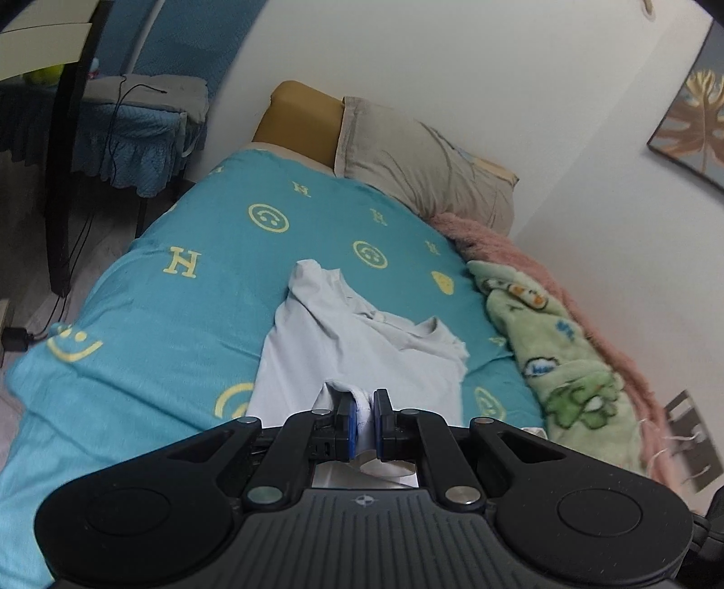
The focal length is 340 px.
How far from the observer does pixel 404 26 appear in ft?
2.583

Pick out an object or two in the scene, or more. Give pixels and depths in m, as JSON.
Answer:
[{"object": "grey pillow", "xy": [416, 163], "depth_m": 0.906}, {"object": "teal bed cover", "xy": [190, 281], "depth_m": 0.355}, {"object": "green printed blanket", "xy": [557, 363], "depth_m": 0.628}, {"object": "white garment", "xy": [362, 349], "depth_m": 0.386}]

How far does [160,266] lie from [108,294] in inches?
2.97

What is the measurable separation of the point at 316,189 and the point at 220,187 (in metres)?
0.247

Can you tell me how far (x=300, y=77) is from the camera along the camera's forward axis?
0.887 m

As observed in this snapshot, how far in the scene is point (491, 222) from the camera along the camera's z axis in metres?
1.052

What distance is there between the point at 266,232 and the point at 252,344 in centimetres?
23.2

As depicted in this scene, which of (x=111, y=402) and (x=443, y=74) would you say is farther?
(x=443, y=74)

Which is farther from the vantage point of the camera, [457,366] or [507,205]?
[507,205]

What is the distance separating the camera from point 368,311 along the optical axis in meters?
0.439

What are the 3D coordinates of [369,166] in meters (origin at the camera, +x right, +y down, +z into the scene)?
(0.011, -0.414, 0.867)

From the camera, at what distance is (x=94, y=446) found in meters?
0.180

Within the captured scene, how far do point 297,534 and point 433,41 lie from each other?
1.242 meters

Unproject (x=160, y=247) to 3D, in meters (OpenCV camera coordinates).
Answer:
(-0.260, -0.088, 0.366)

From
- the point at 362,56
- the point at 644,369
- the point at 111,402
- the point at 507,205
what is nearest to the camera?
the point at 111,402

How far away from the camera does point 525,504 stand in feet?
0.177

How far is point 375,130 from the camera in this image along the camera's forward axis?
0.860 meters

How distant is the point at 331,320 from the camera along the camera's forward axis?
0.361m
